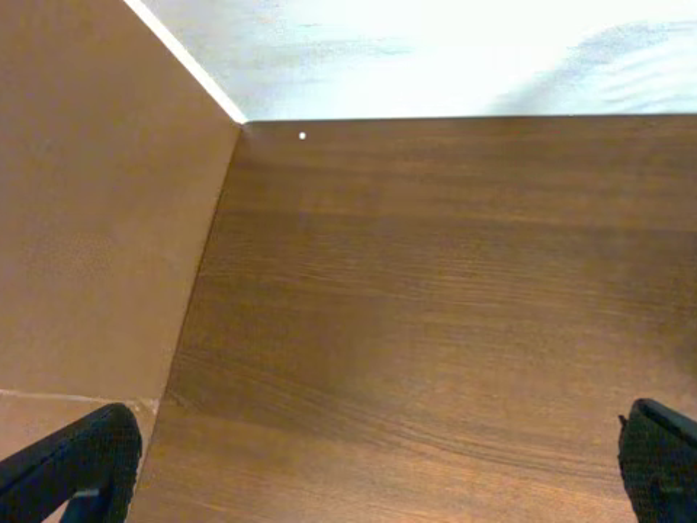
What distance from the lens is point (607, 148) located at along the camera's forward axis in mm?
536

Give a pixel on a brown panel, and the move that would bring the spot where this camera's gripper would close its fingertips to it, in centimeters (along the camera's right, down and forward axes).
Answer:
(60, 218), offset (-29.8, -7.7, 40.8)

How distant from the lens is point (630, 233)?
0.495 meters

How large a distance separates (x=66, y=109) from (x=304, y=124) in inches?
11.95

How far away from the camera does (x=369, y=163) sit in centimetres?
64.4

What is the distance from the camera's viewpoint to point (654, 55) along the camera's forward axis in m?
0.452

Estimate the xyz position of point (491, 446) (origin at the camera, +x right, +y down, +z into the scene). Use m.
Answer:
(0.148, 0.191, 0.473)

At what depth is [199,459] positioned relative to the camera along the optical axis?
1.905ft

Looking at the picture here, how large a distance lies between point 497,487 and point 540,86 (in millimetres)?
445

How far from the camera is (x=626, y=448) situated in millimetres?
91

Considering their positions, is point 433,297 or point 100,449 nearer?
point 100,449

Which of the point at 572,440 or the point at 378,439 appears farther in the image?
the point at 378,439

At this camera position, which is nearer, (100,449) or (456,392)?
(100,449)

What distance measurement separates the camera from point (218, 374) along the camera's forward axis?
611mm

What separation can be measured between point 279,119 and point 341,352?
1.220 ft

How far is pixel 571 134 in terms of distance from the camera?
55.8 cm

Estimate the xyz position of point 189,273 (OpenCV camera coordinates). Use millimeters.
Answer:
(-215, 17, 667)

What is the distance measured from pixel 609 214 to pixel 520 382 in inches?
8.55
